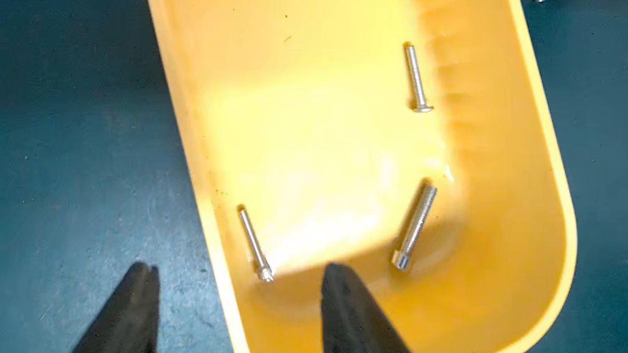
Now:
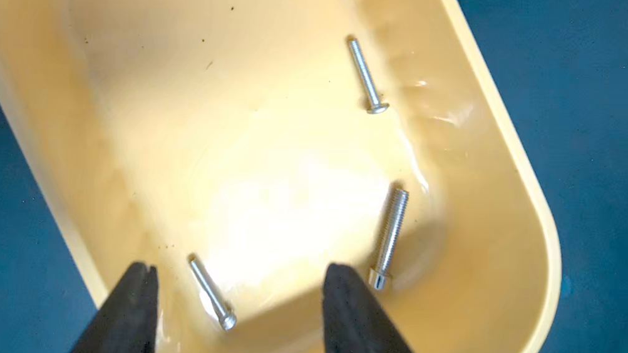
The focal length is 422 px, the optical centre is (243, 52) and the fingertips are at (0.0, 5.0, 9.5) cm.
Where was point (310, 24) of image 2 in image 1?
[376, 24]
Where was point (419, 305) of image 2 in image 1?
[435, 288]
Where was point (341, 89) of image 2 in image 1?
[394, 86]
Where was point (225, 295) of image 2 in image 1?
[264, 249]
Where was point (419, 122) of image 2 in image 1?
[457, 128]
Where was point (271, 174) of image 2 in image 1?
[322, 148]
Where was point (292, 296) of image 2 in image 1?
[320, 263]
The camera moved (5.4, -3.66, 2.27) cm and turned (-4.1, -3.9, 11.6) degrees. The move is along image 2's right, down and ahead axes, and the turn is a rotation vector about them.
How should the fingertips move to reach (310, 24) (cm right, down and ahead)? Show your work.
Match in image 1: (376, 24)
Lens distortion: small
Corrected for the turn = (376, 24) rotated by (4.1, 3.9, -11.6) degrees = (398, -37)
Parallax in x = 398 - 310 = 88 px
Pixels from centre = 398 - 243 = 155 px
Depth = (focal length * move right - pixels from centre * move ahead) / parallax = (422 * 5.4 - 155 * 2.27) / 88 = (2278.8 - 351.85) / 88 = 1926.95 / 88 = 21.9 cm
Right of the camera = (x - centre x) * depth / focal length = (310 - 243) * 21.9 / 422 = 3.5 cm
Down from the camera = (y - centre y) * depth / focal length = (24 - 52) * 21.9 / 422 = -1.5 cm
Offset = (right, down, depth) - fingertips = (3.5, -1.5, 21.9) - (0.0, 5.0, 9.5) = (3.5, -6.5, 12.4) cm
Is that point where the fingertips would close? no
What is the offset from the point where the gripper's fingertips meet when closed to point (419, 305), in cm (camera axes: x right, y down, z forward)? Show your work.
Match in image 1: (435, 288)
Lens distortion: small
Corrected for the turn = (435, 288) rotated by (4.1, 3.9, -11.6) degrees = (505, 212)
Parallax in y = 212 - 305 = -93 px
Pixels from centre = 212 - 52 = 160 px
Depth = (focal length * move down - pixels from centre * move ahead) / parallax = (422 * (-3.66) - 160 * 2.27) / (-93) = (-1544.52 - 363.2) / (-93) = -1907.72 / (-93) = 20.5 cm
Right of the camera: about 8.6 cm
Down from the camera: about 11.6 cm
Offset = (right, down, depth) - fingertips = (8.6, 11.6, 20.5) - (0.0, 5.0, 9.5) = (8.6, 6.6, 11.0) cm
Is that point where the fingertips would close? no
